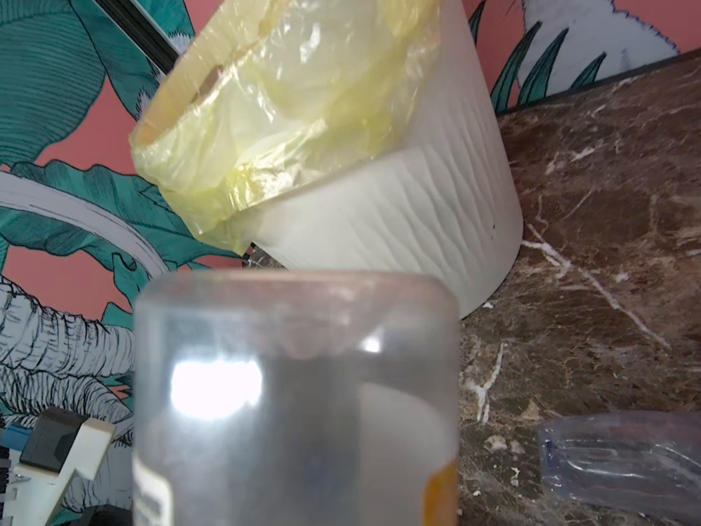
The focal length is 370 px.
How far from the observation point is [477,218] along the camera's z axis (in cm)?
32.4

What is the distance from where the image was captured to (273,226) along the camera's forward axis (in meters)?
0.263

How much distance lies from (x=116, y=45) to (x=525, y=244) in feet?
2.190

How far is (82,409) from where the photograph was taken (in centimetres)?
51.1

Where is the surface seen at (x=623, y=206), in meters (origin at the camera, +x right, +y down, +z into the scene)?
(0.234, -0.044, 0.368)

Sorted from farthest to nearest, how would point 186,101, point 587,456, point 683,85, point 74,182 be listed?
point 74,182
point 683,85
point 186,101
point 587,456

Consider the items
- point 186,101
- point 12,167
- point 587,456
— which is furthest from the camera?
point 12,167

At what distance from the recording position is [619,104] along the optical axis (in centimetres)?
43.1

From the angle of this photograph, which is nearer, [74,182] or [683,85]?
[683,85]

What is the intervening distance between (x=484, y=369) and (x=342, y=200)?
0.205 metres

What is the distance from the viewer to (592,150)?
0.418 m

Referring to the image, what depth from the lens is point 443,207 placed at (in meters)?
0.294

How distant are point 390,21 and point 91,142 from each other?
1.823ft

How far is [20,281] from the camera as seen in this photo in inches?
18.15

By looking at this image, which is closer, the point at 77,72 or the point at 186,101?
the point at 186,101

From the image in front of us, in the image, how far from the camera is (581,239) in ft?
1.218

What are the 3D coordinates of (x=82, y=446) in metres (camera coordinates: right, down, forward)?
(-0.169, 0.108, 0.202)

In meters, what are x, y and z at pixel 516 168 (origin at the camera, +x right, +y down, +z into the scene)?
(0.182, -0.097, 0.459)

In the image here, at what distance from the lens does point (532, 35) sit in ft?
1.570

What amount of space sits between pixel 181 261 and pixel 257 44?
0.552 metres

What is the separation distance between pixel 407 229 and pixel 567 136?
262 mm

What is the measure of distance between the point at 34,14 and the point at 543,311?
74.1 cm

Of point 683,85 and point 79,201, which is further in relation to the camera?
point 79,201
